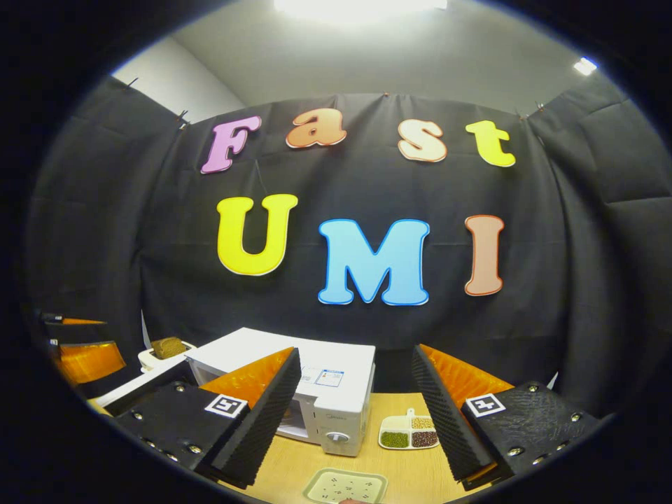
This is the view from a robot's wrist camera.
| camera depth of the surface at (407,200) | 80.5 cm |
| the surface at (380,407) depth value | 58.2 cm |
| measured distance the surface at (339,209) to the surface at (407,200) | 26.5 cm |
